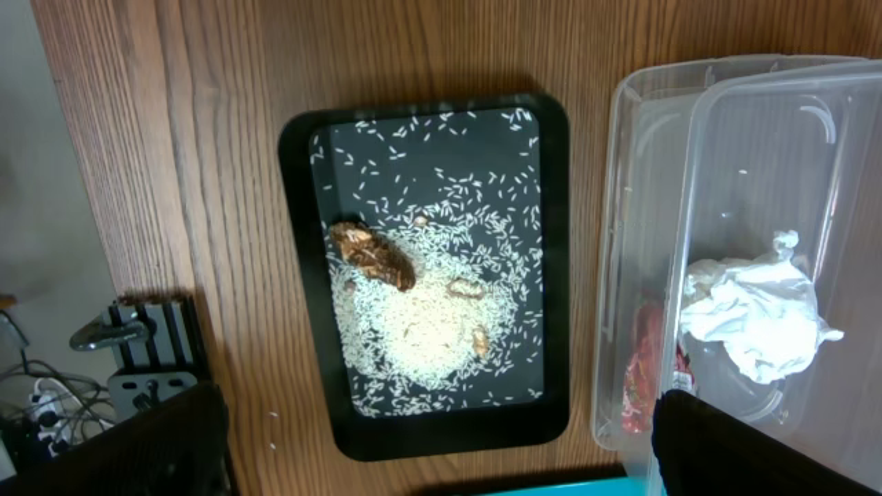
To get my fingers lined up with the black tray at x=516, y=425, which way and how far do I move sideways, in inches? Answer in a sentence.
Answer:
Relative to the jaws, the side-to-side position of the black tray at x=516, y=425 is 2.5 inches right.
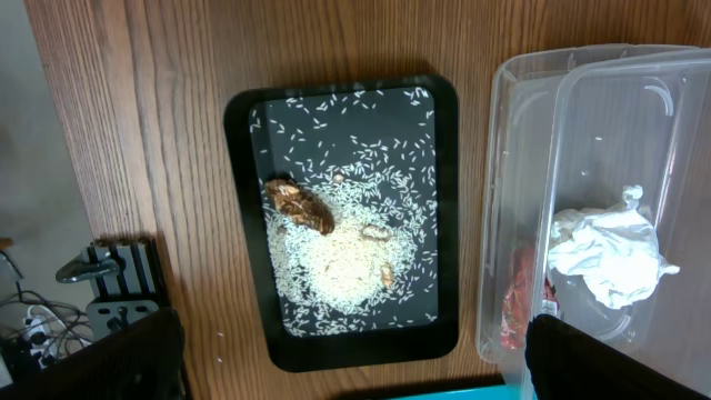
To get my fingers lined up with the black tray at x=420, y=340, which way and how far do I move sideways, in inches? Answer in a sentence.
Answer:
Relative to the jaws, the side-to-side position of the black tray at x=420, y=340 is 2.7 inches right.
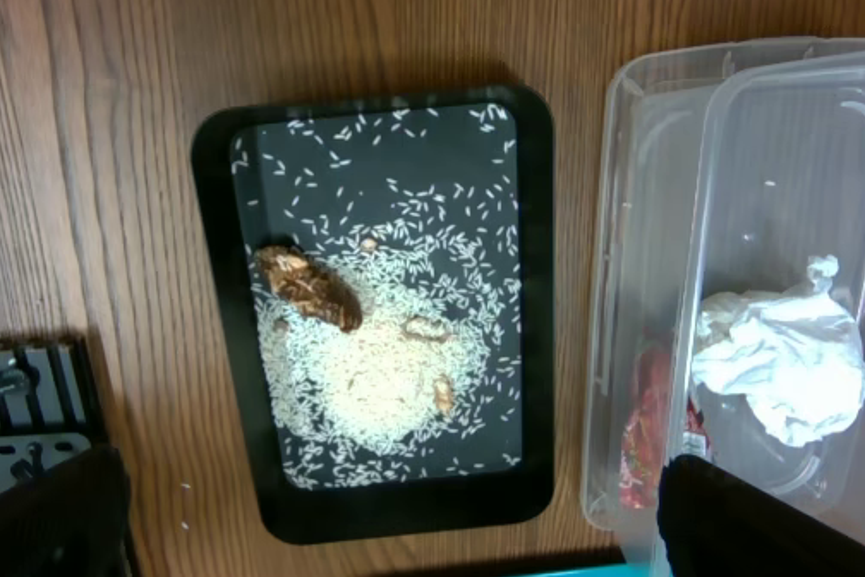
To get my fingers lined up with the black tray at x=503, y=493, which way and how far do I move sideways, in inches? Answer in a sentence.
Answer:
Relative to the jaws, the side-to-side position of the black tray at x=503, y=493 is 3.0 inches right.
